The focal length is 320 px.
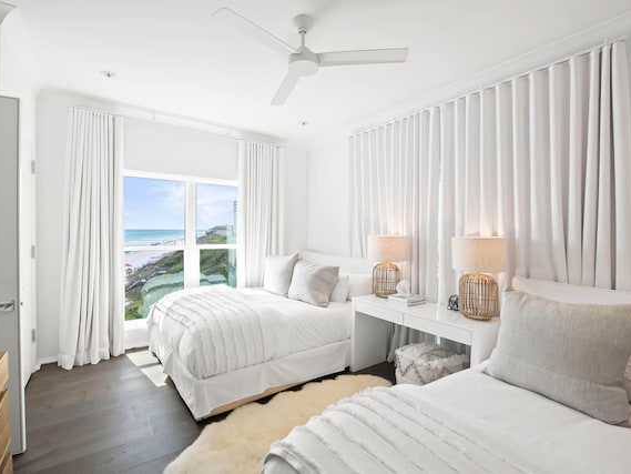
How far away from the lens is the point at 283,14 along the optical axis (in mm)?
1951

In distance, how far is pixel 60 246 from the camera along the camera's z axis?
3.10 meters

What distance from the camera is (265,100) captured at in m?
3.22

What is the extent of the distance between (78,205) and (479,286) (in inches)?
148

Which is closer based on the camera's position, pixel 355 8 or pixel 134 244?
pixel 355 8

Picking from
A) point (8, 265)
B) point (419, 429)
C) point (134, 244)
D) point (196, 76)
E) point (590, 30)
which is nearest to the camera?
point (419, 429)

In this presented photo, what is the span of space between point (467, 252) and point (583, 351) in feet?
3.35

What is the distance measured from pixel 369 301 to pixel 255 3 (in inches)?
95.5

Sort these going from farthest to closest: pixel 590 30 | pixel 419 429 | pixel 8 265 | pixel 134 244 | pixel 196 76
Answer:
pixel 134 244, pixel 196 76, pixel 590 30, pixel 8 265, pixel 419 429

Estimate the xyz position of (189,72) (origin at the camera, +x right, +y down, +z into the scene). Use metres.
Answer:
(-1.07, -1.39, 2.64)

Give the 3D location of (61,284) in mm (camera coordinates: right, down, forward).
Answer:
(-2529, 474, 3065)

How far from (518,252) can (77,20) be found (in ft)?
11.3

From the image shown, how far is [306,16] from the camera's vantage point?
1.94 metres

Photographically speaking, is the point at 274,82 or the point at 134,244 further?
the point at 134,244

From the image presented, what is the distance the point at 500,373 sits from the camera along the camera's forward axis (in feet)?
5.47

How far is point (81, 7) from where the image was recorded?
1.85m

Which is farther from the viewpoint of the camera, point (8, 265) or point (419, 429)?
point (8, 265)

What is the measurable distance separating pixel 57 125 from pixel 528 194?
432 centimetres

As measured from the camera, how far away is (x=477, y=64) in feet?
8.32

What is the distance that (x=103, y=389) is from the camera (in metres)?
2.62

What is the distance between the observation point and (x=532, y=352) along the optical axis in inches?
61.8

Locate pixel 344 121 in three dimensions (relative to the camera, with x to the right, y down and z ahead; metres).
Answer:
(0.35, -1.41, 3.88)

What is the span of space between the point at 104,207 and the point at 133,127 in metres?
0.98
